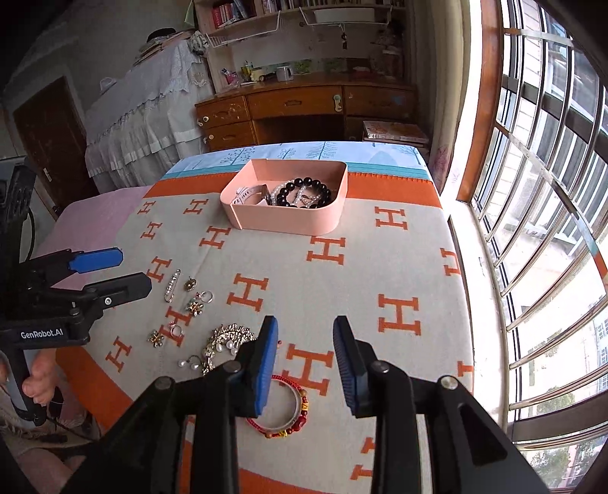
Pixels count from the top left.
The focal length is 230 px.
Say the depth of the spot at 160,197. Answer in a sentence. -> The camera sees the spot at 160,197 at a depth of 46.7 cm.
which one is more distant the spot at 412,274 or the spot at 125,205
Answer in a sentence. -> Of the two, the spot at 412,274 and the spot at 125,205, the farther is the spot at 125,205.
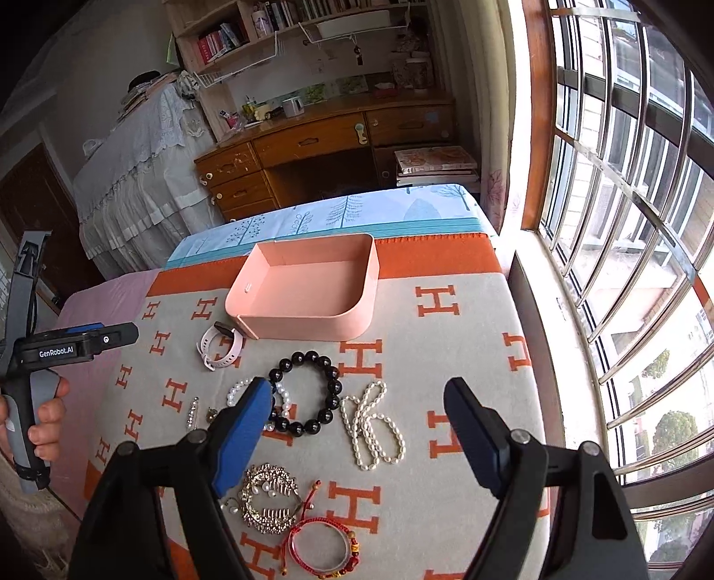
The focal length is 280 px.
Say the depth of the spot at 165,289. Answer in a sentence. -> The camera sees the spot at 165,289 at a depth of 46.6 cm.
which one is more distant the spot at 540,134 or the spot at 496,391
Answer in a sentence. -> Of the two, the spot at 540,134 and the spot at 496,391, the farther is the spot at 540,134.
